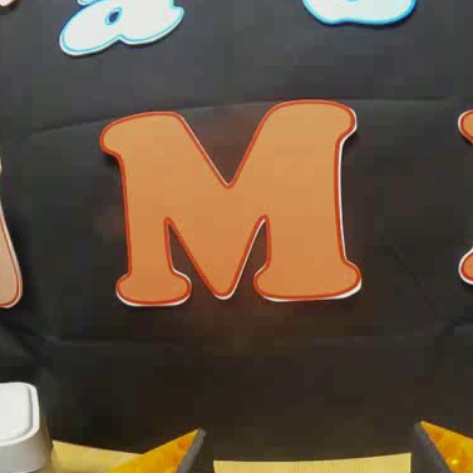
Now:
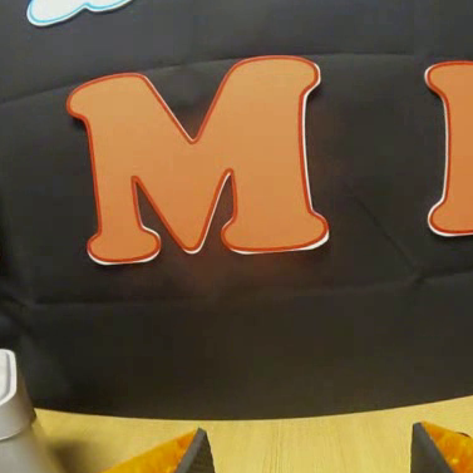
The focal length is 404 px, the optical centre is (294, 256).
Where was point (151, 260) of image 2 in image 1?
[181, 303]
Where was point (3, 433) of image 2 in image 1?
[22, 468]
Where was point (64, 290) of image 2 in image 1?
[90, 328]
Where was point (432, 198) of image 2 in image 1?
[463, 247]
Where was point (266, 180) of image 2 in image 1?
[301, 227]
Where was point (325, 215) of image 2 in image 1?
[358, 264]
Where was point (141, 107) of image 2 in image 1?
[175, 147]
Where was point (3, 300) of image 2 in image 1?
[24, 333]
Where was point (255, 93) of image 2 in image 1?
[291, 138]
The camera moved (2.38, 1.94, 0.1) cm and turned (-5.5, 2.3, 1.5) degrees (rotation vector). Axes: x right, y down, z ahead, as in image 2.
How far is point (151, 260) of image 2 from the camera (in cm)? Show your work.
Same point in image 1: (181, 303)
Lens distortion: too large to triangulate
Depth ≈ 59.7 cm
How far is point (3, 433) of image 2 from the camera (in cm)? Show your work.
Same point in image 1: (22, 468)
Lens distortion: too large to triangulate
Depth ≈ 30.7 cm
